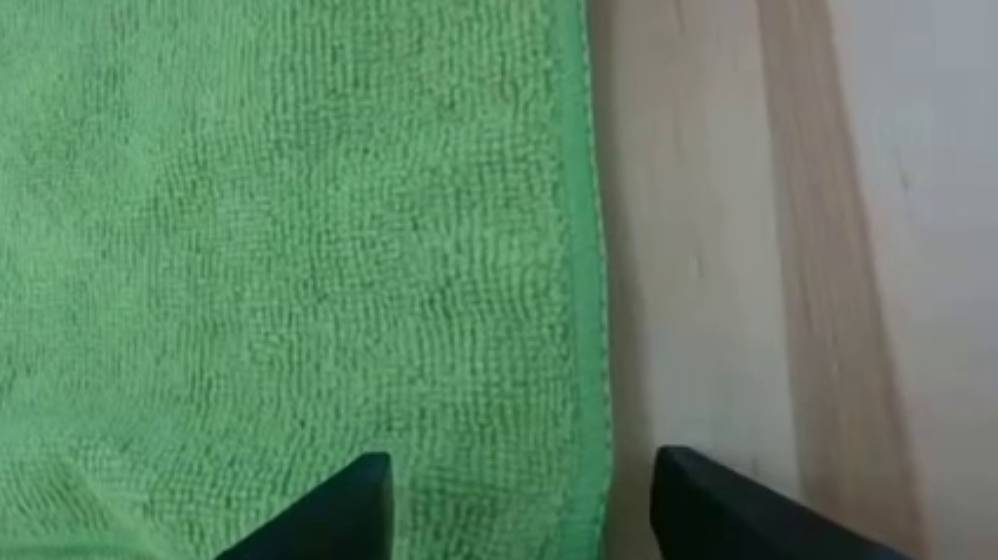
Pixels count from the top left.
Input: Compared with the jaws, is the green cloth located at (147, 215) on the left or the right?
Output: left
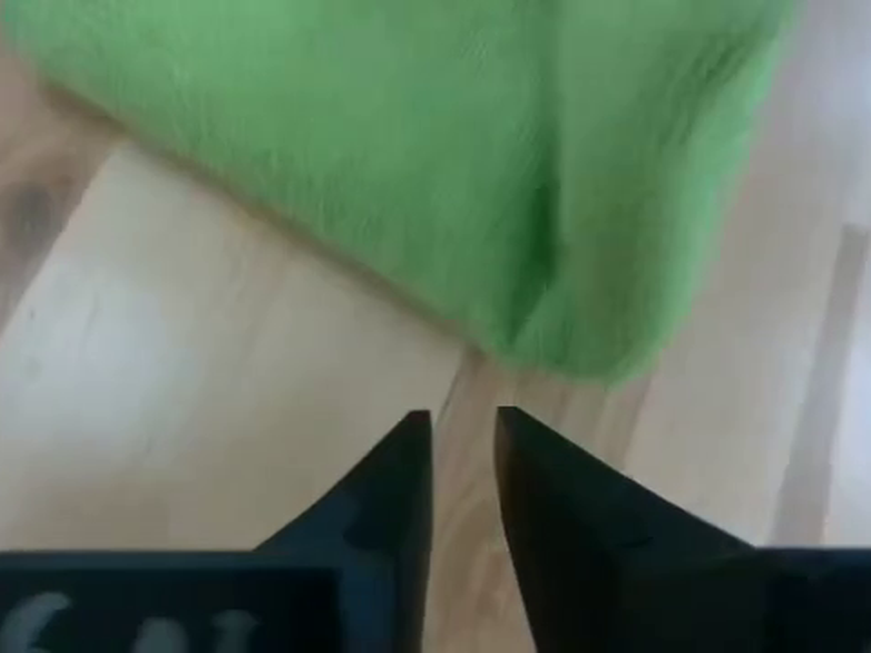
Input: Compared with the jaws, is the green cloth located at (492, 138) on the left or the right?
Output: right
